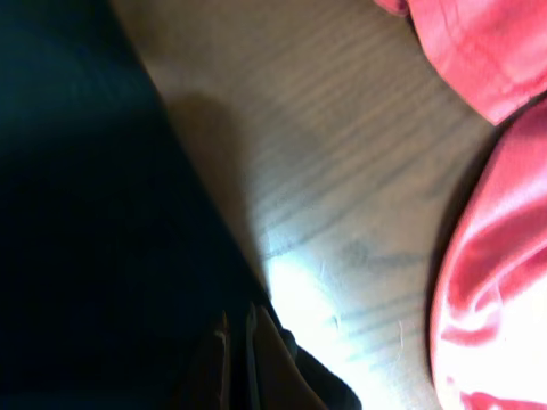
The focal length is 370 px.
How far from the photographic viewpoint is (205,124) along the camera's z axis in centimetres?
16.3

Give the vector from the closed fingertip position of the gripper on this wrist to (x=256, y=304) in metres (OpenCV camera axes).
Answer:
(0.000, 0.020, 0.109)

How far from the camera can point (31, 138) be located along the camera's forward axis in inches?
5.81

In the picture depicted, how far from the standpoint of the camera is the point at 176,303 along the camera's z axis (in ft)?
0.626

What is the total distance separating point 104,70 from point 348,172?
12.1 centimetres

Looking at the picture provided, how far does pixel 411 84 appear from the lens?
0.586 ft

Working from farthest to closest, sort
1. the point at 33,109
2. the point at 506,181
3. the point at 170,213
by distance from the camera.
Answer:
the point at 506,181 > the point at 170,213 > the point at 33,109

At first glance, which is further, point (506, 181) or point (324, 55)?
point (506, 181)

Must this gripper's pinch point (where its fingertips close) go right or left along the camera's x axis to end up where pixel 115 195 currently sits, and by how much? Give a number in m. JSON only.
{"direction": "left", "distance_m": 0.063}

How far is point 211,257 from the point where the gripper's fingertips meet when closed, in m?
0.095

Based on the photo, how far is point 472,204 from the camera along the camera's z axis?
0.199 meters

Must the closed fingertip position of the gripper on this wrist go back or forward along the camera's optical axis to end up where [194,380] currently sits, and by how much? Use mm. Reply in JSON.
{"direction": "back", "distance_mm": 35}

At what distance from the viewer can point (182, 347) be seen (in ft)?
0.655

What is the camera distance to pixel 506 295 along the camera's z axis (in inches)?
8.95

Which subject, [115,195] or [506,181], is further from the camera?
[506,181]

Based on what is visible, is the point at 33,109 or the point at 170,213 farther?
the point at 170,213

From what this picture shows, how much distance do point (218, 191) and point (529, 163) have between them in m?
0.151

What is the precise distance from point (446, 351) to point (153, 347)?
18.0 centimetres

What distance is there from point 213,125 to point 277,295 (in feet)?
0.327

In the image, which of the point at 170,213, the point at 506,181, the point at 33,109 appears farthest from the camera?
the point at 506,181

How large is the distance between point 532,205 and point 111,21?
0.214 m

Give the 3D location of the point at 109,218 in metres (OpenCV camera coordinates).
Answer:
(-0.077, 0.006, 0.167)

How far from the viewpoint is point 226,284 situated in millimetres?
194

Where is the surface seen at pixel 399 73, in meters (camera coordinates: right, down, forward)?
(0.057, -0.060, 0.175)

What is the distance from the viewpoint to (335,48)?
0.538 ft

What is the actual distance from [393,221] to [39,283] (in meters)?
0.184

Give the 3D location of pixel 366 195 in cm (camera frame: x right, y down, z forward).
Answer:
(4.7, -0.5, 19.5)
